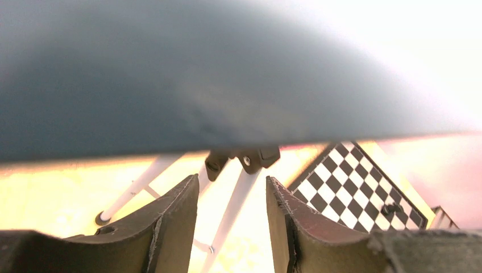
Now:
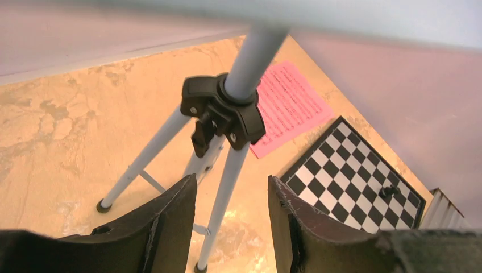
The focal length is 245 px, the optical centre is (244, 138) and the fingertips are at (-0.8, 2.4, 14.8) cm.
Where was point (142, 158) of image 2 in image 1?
[149, 174]
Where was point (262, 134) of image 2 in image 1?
[276, 159]
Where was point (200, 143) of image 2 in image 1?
[214, 167]
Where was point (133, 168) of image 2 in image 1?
[138, 183]
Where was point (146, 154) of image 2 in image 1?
[153, 170]
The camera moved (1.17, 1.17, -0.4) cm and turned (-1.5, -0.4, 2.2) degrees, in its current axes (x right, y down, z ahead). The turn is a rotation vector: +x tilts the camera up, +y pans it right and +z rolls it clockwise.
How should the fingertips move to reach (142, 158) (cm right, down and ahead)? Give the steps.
In image 1: (149, 174)
Lens distortion: small
Without the rotation = (149, 174) rotated by (1.5, 0.4, -2.2) degrees = (153, 171)
Shift in y = 171 - 158 = 13 px
Pixels from centre = 171 - 138 = 33 px
Depth = (focal length × move down - pixels from centre × move ahead) / shift = (245 × 1.17 - 33 × (-0.4)) / 13 = (286.65 - (-13.2)) / 13 = 299.85 / 13 = 23.1 cm
Right of the camera = (x - centre x) × depth / focal length = (142 - 244) × 23.1 / 245 = -9.6 cm
Down from the camera = (y - centre y) × depth / focal length = (158 - 138) × 23.1 / 245 = 1.9 cm
From the fingertips = (right, down, depth) - fingertips = (-9.6, 1.9, 23.1) - (-0.8, 2.4, 14.8) = (-8.8, -0.5, 8.3) cm
Would closing now pinch that exact spot? no
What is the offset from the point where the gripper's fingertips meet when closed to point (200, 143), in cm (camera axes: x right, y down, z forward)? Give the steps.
In image 1: (214, 167)
Lens distortion: small
Without the rotation = (214, 167) rotated by (1.5, 0.4, -2.2) degrees = (217, 162)
Shift in y = 162 - 143 = 19 px
Pixels from centre = 162 - 138 = 24 px
Depth = (focal length × move down - pixels from centre × move ahead) / shift = (245 × 1.17 - 24 × (-0.4)) / 19 = (286.65 - (-9.6)) / 19 = 296.25 / 19 = 15.6 cm
Right of the camera = (x - centre x) × depth / focal length = (200 - 244) × 15.6 / 245 = -2.8 cm
Down from the camera = (y - centre y) × depth / focal length = (143 - 138) × 15.6 / 245 = 0.3 cm
From the fingertips = (right, down, depth) - fingertips = (-2.8, 0.3, 15.6) - (-0.8, 2.4, 14.8) = (-2.0, -2.1, 0.8) cm
Would closing now pinch that exact spot? no
